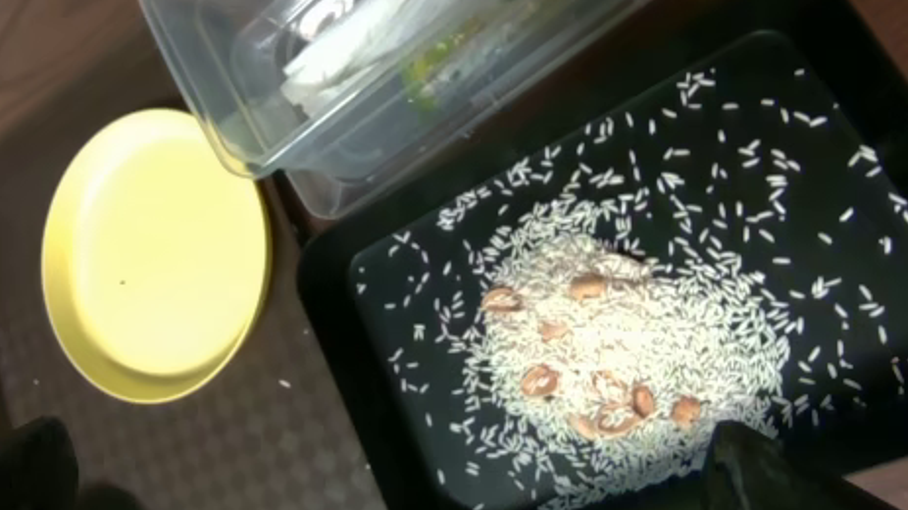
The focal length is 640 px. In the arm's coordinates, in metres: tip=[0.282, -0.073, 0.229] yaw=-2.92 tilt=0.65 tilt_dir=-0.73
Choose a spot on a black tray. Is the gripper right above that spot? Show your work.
Black tray: at (789, 26)
Where the gripper would land: (578, 354)
Offset right in the image ≈ 0.092 m
Offset up in the image ≈ 0.144 m
Image right, in the arm's axes = (cos(yaw), sin(yaw)) = (cos(-2.92), sin(-2.92)) = (-0.976, -0.220)
Image up, in the arm's axes = (-sin(yaw), cos(yaw)) = (0.220, -0.976)
Move = offset right * image right + offset up * image up = 0.092 * (-0.976, -0.220) + 0.144 * (0.220, -0.976) = (-0.058, -0.161) m
Target = tip + move = (0.282, -0.073) + (-0.058, -0.161) = (0.224, -0.234) m
Length of the move = sqrt((-0.058)^2 + (-0.161)^2) = 0.171 m
Lined up (within 0.02 m)? 0.171 >= 0.02, so no
